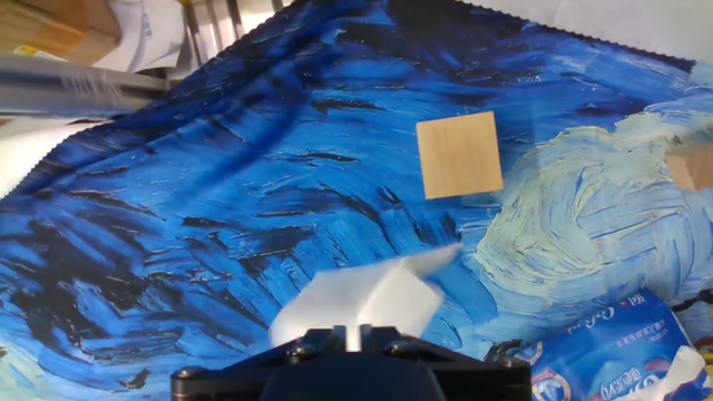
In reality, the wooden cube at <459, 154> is 58mm wide.
